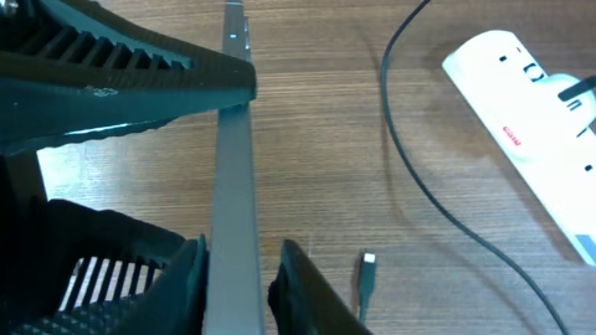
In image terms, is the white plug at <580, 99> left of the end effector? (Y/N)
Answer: N
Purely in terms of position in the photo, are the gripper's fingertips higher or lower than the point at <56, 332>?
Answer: The gripper's fingertips are higher in the photo.
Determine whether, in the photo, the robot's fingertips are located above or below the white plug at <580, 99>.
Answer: The robot's fingertips appear below the white plug at <580, 99> in the photo.
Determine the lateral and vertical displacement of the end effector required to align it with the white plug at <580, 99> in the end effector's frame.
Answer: It's 253 mm right and 46 mm down in the gripper's frame.
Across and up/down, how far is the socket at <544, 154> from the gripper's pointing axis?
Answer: In the gripper's own frame, pointing the fingers straight at the socket at <544, 154> calls for a shift of 242 mm right and 94 mm down.
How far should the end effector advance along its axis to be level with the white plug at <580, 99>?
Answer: The white plug at <580, 99> is 206 mm ahead.
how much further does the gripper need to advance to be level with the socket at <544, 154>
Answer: 207 mm or so.
